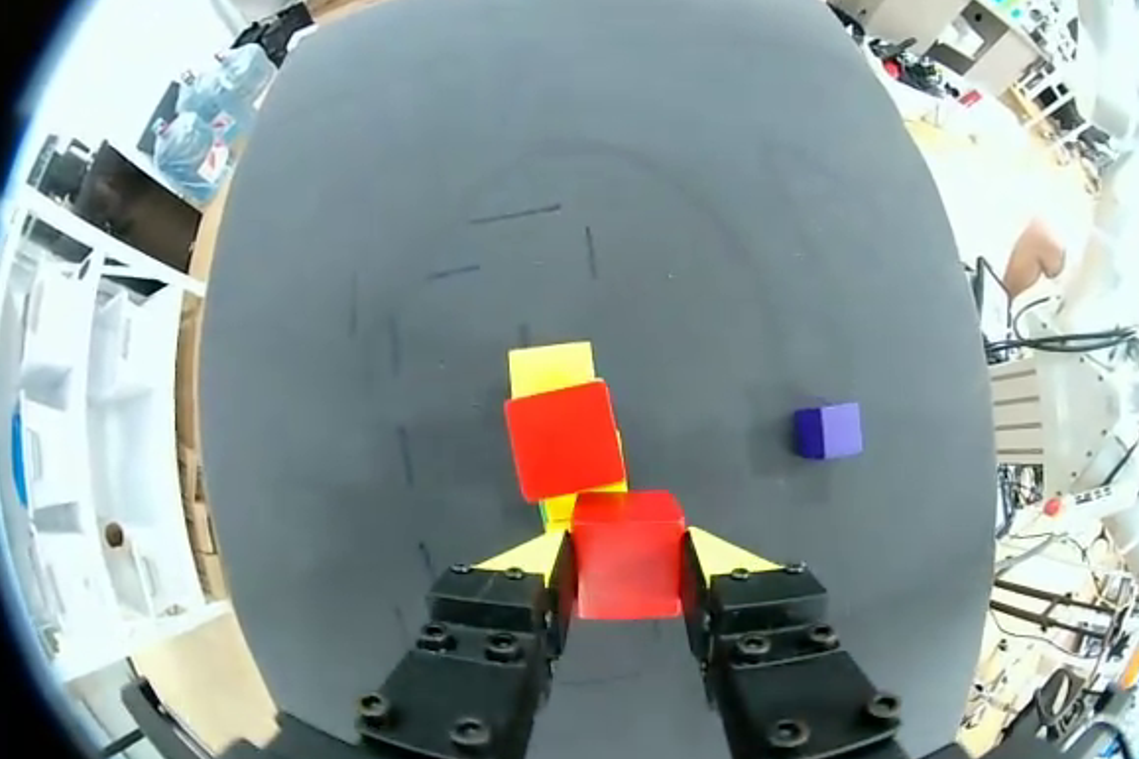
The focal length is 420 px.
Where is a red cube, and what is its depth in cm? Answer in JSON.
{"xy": [563, 441], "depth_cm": 11.4}
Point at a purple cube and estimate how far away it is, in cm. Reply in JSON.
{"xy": [827, 431], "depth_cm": 21.5}
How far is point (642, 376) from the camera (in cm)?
24.0
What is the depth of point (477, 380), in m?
0.23
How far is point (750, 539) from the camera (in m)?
0.23
